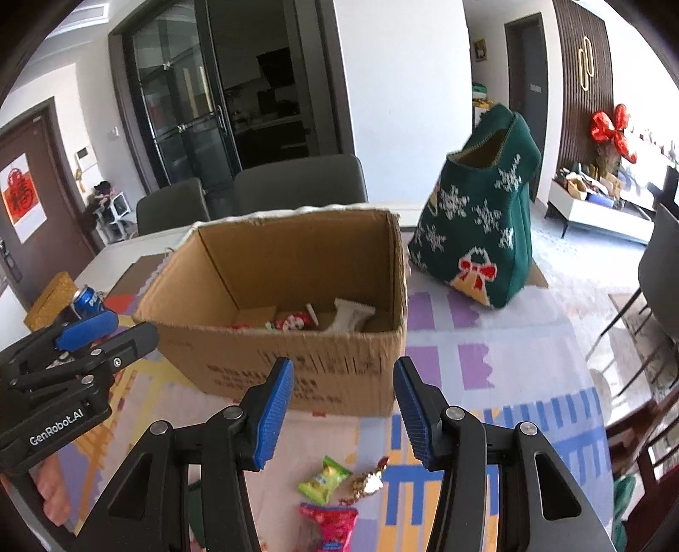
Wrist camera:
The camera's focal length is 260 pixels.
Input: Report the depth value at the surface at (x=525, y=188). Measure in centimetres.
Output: 25.6 centimetres.
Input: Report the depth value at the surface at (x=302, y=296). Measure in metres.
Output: 0.336 metres.
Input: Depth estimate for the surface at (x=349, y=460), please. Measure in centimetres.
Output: 21.6 centimetres.
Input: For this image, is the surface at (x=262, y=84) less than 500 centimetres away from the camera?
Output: Yes.
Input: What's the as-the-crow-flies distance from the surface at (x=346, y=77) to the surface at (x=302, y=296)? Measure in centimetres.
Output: 115.5 centimetres.
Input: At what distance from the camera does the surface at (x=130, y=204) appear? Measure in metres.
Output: 1.504 metres.
